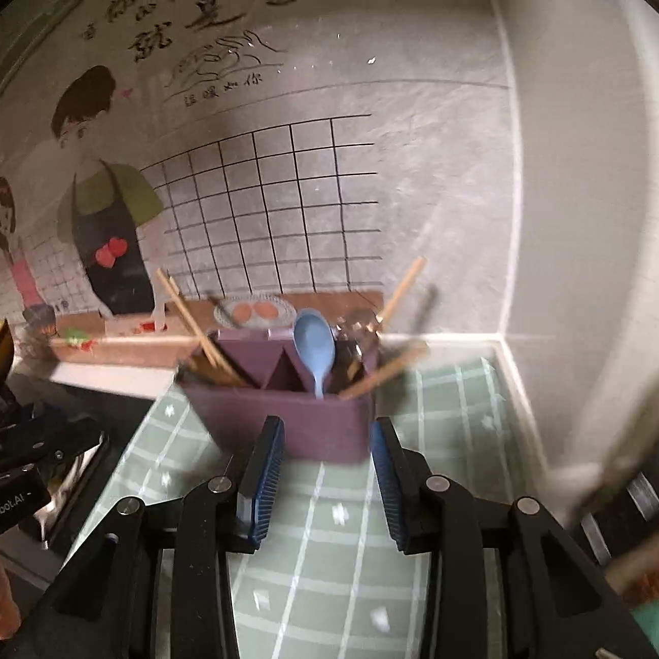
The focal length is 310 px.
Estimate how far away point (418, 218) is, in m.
0.29
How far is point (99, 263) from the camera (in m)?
0.39
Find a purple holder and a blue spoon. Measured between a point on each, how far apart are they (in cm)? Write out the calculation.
Purple holder: at (330, 429), depth ≈ 26.3 cm
Blue spoon: at (313, 337), depth ≈ 26.4 cm
Offset across the image ≈ 8.0 cm
Depth offset = 26.4 − 26.3 = 0.1 cm
Total distance = √(offset across the image² + depth offset²) = √(8.0² + 0.1²) = 8.0 cm
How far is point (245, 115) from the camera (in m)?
0.25
